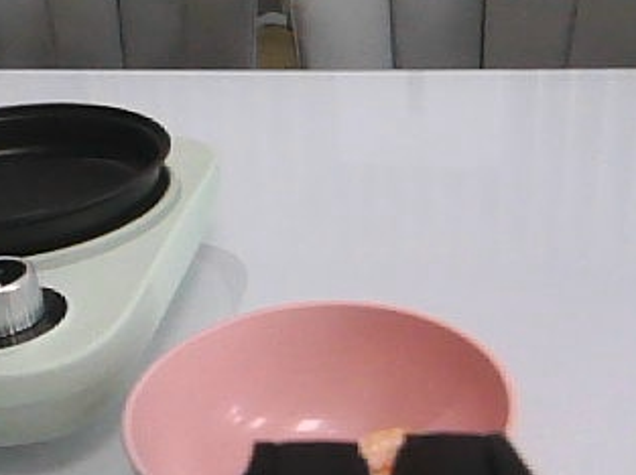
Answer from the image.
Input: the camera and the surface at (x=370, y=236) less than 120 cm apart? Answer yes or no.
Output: Yes.
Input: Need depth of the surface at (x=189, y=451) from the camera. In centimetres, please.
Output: 36 cm.
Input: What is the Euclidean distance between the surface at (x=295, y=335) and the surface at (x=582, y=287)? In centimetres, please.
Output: 20 cm.
